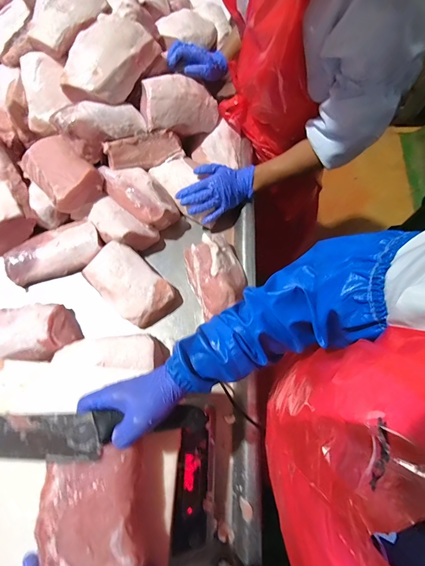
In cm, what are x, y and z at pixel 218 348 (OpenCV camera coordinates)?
(0.7, 8.2, 36.5)

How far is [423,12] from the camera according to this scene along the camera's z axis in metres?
0.36

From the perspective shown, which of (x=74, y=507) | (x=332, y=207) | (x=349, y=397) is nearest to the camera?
(x=349, y=397)

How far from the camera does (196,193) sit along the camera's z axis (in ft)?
2.03

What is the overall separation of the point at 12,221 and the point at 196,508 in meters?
0.62

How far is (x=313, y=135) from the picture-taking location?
551 millimetres

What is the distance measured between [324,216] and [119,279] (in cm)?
138.4

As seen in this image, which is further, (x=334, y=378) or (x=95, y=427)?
(x=95, y=427)

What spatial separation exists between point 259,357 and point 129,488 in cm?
21.5

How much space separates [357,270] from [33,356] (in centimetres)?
54.0

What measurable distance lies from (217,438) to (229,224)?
449mm

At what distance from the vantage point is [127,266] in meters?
0.58

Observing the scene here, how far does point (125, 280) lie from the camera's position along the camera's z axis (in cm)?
57.4

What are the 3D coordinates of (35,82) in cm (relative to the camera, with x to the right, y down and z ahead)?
(-37.5, -42.6, 62.6)

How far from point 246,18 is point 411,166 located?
5.284ft

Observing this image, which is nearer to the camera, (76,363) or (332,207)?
(76,363)

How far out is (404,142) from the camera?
1775 millimetres

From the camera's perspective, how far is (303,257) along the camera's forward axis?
38.6 centimetres

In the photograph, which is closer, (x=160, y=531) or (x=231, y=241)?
(x=160, y=531)

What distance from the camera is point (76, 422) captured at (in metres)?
0.35

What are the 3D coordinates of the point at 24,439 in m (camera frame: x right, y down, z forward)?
(-0.211, 0.176, 0.333)

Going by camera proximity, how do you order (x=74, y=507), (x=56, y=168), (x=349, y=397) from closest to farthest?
(x=349, y=397), (x=74, y=507), (x=56, y=168)

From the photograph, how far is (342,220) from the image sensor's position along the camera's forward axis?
1.62m
